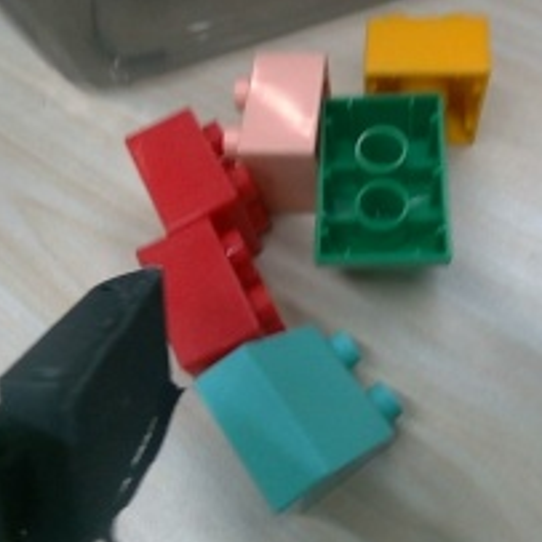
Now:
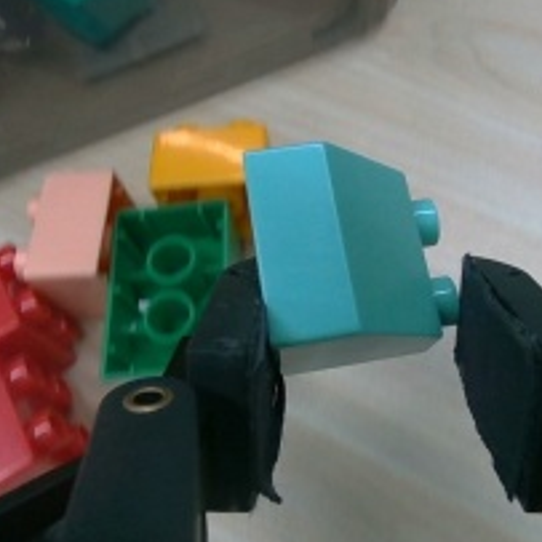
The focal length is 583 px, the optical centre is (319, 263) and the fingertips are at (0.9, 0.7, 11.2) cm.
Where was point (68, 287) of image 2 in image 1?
[280, 165]
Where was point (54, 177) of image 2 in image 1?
[265, 58]
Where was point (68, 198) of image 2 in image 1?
[281, 78]
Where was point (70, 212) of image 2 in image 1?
[284, 91]
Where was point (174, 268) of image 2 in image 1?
[385, 158]
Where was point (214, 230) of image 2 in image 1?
[427, 124]
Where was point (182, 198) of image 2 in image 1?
[394, 88]
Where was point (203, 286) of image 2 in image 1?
[415, 179]
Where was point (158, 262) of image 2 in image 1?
[368, 151]
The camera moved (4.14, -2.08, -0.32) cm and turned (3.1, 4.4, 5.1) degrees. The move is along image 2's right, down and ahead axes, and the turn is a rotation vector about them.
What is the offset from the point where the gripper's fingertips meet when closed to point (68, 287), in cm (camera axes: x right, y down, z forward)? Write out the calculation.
Match in image 1: (280, 165)
Lens distortion: small
With the camera's turn undone = (280, 165) rotated by (-3.1, -4.4, -5.1) degrees = (228, 202)
Parallax in x = 228 - 68 = 160 px
Pixels from centre = 228 - 319 = -91 px
Depth = (focal length × move right - pixels from centre × move ahead) / parallax = (583 × 4.14 - (-91) × (-0.32)) / 160 = (2413.62 - 29.12) / 160 = 2384.5 / 160 = 14.9 cm
Right of the camera = (x - centre x) × depth / focal length = (68 - 319) × 14.9 / 583 = -6.4 cm
Down from the camera = (y - centre y) × depth / focal length = (287 - 263) × 14.9 / 583 = 0.6 cm
Offset = (right, down, depth) - fingertips = (-6.4, 0.6, 14.9) - (0.9, 0.7, 11.2) = (-7.3, -0.1, 3.7) cm
Between the fingers? no
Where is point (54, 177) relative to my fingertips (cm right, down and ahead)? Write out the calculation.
Match in image 1: (265, 58)
Lens distortion: small
With the camera's turn undone = (265, 58) rotated by (-3.1, -4.4, -5.1) degrees = (204, 98)
Parallax in x = 204 - 54 = 150 px
Pixels from centre = 204 - 319 = -115 px
Depth = (focal length × move right - pixels from centre × move ahead) / parallax = (583 × 4.14 - (-115) × (-0.32)) / 150 = (2413.62 - 36.8) / 150 = 2376.82 / 150 = 15.8 cm
Right of the camera = (x - centre x) × depth / focal length = (54 - 319) × 15.8 / 583 = -7.2 cm
Down from the camera = (y - centre y) × depth / focal length = (177 - 263) × 15.8 / 583 = -2.3 cm
Offset = (right, down, depth) - fingertips = (-7.2, -2.3, 15.8) - (0.9, 0.7, 11.2) = (-8.1, -3.0, 4.6) cm
Between the fingers? no
